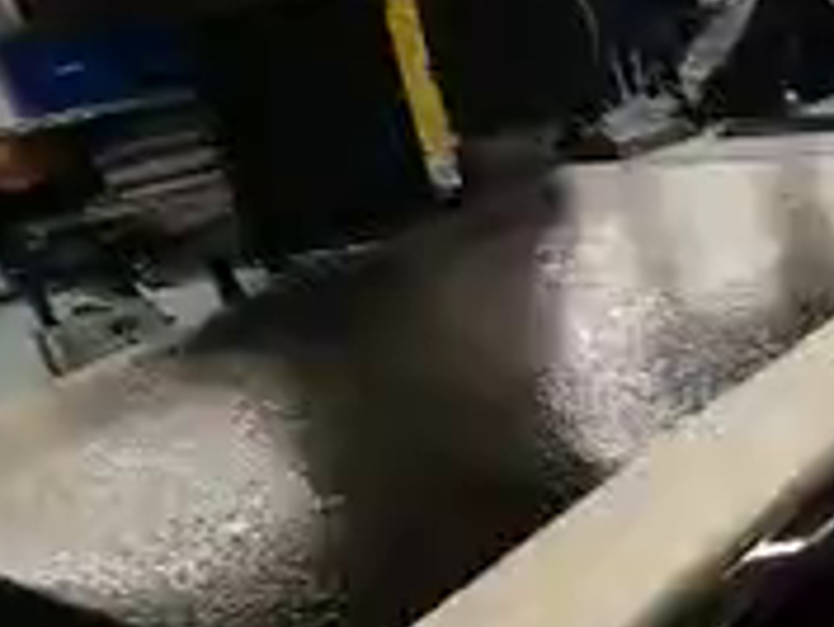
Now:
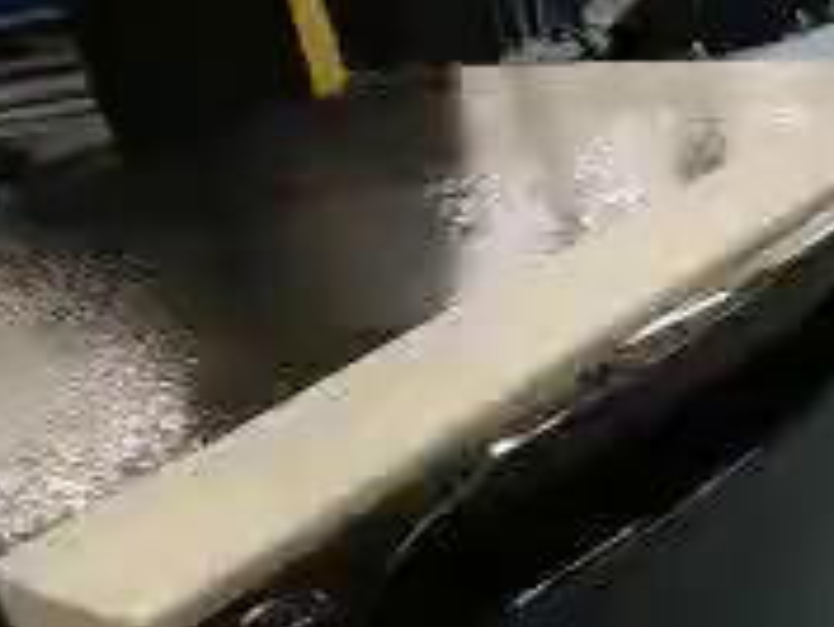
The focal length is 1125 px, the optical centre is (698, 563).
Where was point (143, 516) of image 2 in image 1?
out of view
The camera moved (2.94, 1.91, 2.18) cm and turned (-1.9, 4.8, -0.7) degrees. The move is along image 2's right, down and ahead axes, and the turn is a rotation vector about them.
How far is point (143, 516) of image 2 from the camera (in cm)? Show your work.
In image 1: out of view, so can't triangulate
Depth by eye: about 20.8 cm
